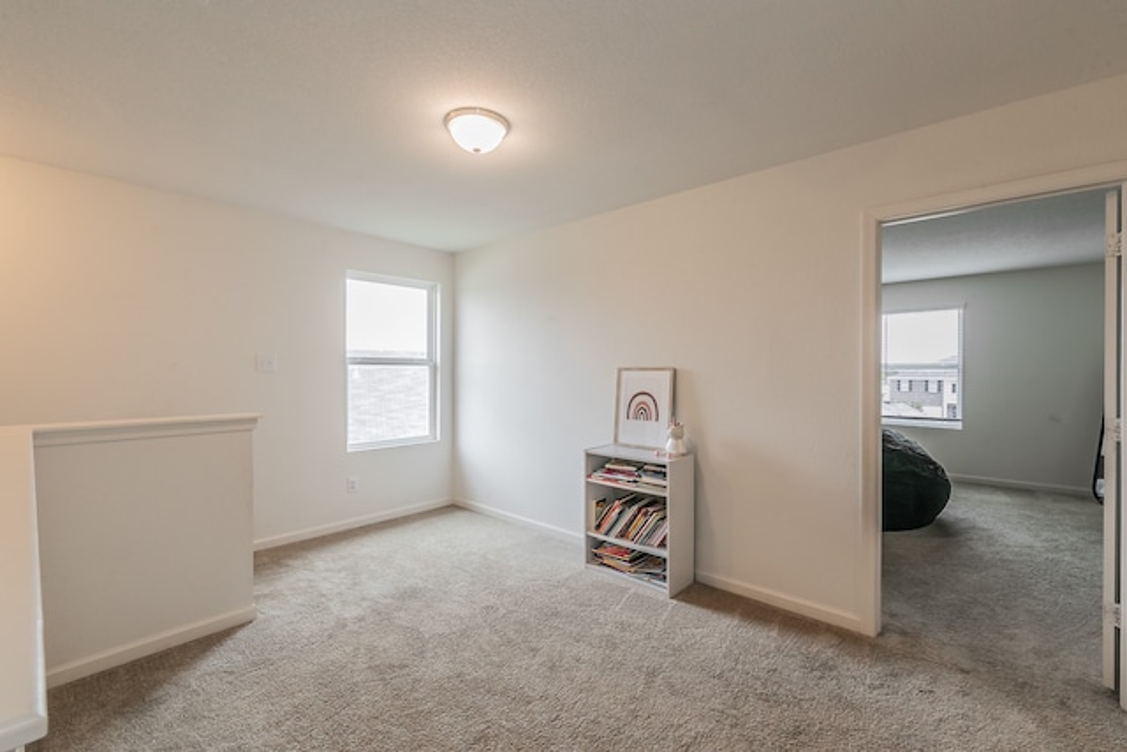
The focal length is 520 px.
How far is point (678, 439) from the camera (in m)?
3.07
